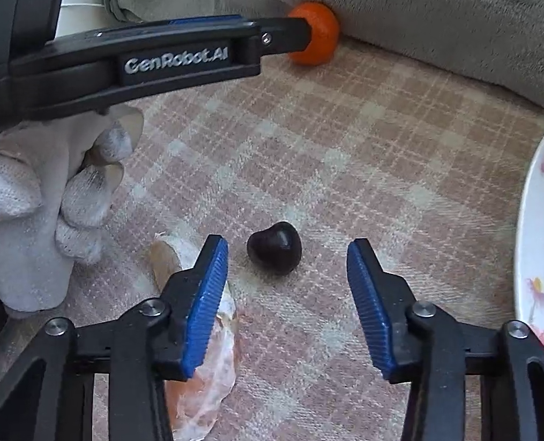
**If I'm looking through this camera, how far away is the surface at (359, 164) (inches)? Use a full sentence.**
The camera sees the surface at (359, 164) at a depth of 6.5 inches.

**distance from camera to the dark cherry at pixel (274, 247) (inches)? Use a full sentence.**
Seen from the camera, the dark cherry at pixel (274, 247) lies at a depth of 5.7 inches.

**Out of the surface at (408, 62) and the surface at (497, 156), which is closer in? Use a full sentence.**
Looking at the surface at (408, 62) and the surface at (497, 156), the camera sits closer to the surface at (497, 156).

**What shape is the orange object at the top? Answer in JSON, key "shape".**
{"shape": "round"}

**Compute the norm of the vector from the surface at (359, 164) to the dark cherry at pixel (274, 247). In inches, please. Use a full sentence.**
The Euclidean distance from the surface at (359, 164) to the dark cherry at pixel (274, 247) measures 2.5 inches.

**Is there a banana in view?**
No, there isn't.

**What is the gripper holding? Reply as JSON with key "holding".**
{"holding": null}

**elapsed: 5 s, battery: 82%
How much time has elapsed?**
5 seconds have elapsed.

